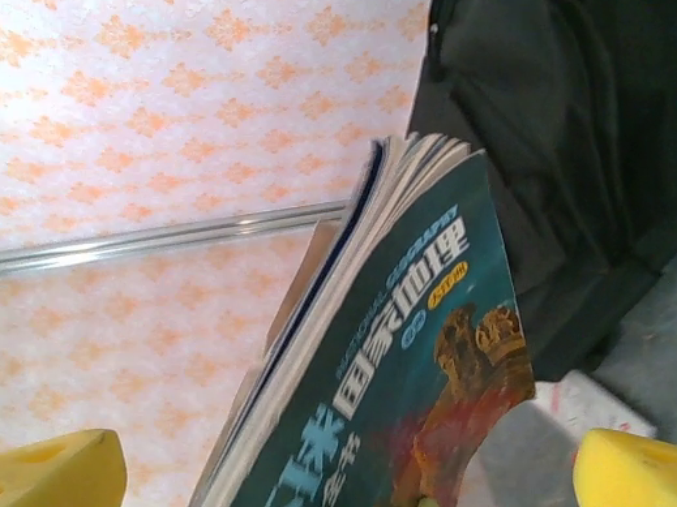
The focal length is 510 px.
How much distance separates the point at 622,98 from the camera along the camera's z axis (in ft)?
0.94

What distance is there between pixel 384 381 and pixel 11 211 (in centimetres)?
83.2

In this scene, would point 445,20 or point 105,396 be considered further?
point 105,396

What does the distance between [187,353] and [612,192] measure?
29.03 inches

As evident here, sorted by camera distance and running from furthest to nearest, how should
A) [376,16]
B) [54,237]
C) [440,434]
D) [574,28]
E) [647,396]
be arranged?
[54,237] → [376,16] → [647,396] → [574,28] → [440,434]

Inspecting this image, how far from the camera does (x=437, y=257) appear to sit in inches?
6.95

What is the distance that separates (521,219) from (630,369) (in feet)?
0.60

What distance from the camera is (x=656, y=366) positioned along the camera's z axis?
0.43m

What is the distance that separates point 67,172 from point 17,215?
0.14m

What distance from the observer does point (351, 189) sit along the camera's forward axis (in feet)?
3.27

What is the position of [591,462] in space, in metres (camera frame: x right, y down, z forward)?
(0.044, 0.036, 0.087)

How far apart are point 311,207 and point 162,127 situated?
1.161 feet

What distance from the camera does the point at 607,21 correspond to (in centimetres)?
28.1

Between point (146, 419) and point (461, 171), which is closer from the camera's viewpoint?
point (461, 171)

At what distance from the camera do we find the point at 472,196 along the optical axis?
0.17m

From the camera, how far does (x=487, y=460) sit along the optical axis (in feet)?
2.54

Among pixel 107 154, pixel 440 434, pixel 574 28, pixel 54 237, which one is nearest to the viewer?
pixel 440 434

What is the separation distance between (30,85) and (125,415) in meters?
0.51

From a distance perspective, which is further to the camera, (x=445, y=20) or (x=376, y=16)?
(x=376, y=16)

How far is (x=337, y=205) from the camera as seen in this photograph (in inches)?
40.49

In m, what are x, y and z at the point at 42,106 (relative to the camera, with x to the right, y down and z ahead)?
(-0.376, -0.187, 0.652)

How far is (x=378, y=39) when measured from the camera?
68.8 centimetres

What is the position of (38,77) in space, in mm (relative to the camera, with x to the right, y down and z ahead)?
(-359, -211, 614)
